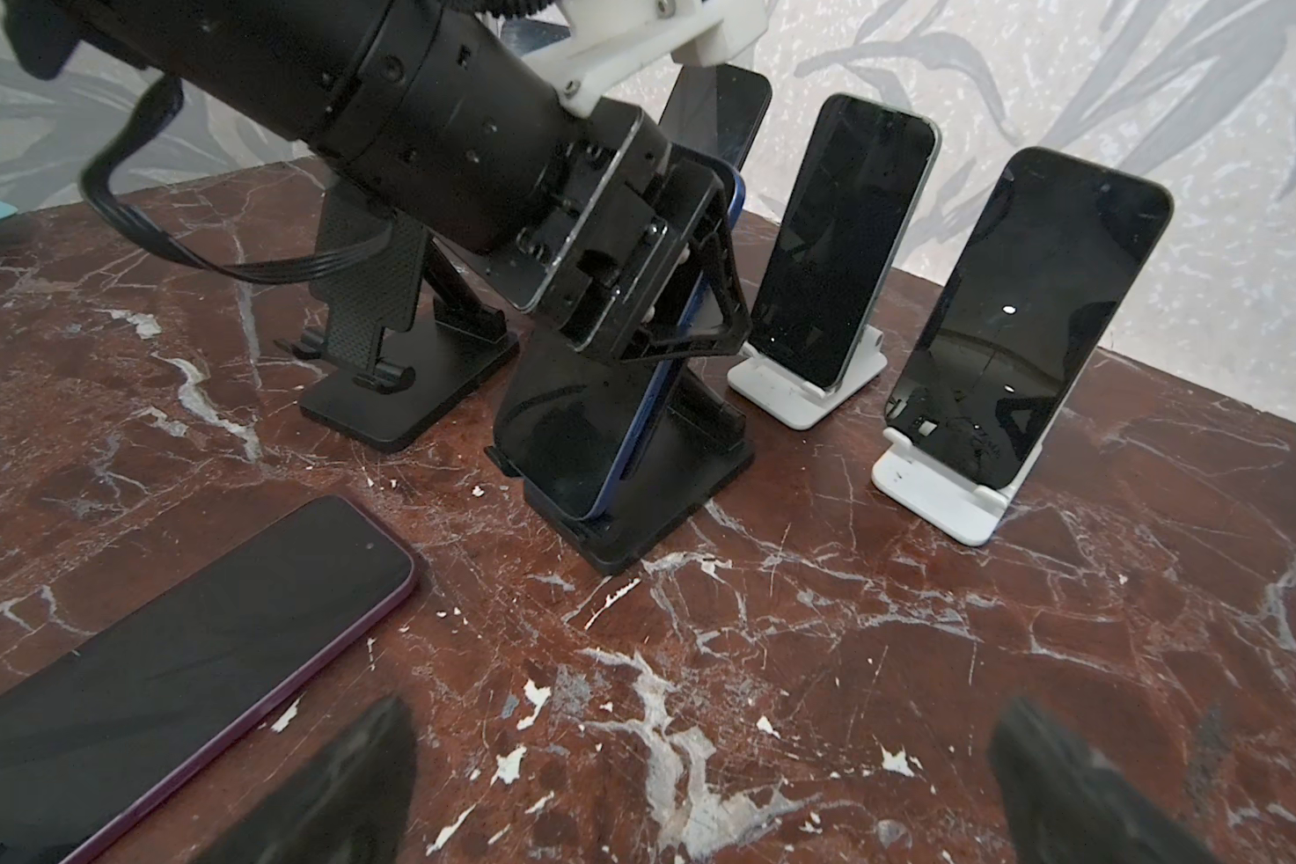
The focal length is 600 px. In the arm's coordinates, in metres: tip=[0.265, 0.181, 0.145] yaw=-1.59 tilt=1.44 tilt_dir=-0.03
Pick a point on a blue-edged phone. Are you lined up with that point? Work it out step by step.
Blue-edged phone: at (575, 437)
Going straight down, the gripper lands: below the image
Gap right in the image: about -0.048 m
Gap up in the image: about 0.144 m
Image right, in the arm's axes = (cos(yaw), sin(yaw)) = (cos(-1.59), sin(-1.59)) = (-0.019, -1.000)
Image up, in the arm's axes = (-sin(yaw), cos(yaw)) = (1.000, -0.019)
Move = gap right * image right + gap up * image up = -0.048 * (-0.019, -1.000) + 0.144 * (1.000, -0.019) = (0.145, 0.045) m
Goal = tip + move = (0.265, 0.181) + (0.145, 0.045) = (0.410, 0.226) m
Distance to move = sqrt(0.145^2 + 0.045^2) = 0.152 m
Lined up (within 0.02 m)? 0.152 >= 0.02, so no
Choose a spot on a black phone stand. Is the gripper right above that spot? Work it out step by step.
Black phone stand: at (679, 491)
Going straight down, the gripper lands: below the image
Gap right in the image: about -0.001 m
Gap up in the image: about 0.176 m
Image right, in the arm's axes = (cos(yaw), sin(yaw)) = (cos(-1.59), sin(-1.59)) = (-0.019, -1.000)
Image up, in the arm's axes = (-sin(yaw), cos(yaw)) = (1.000, -0.019)
Move = gap right * image right + gap up * image up = -0.001 * (-0.019, -1.000) + 0.176 * (1.000, -0.019) = (0.176, -0.002) m
Goal = tip + move = (0.265, 0.181) + (0.176, -0.002) = (0.441, 0.179) m
Distance to move = sqrt(0.176^2 + (-0.002)^2) = 0.176 m
Lined up (within 0.02 m)? 0.176 >= 0.02, so no
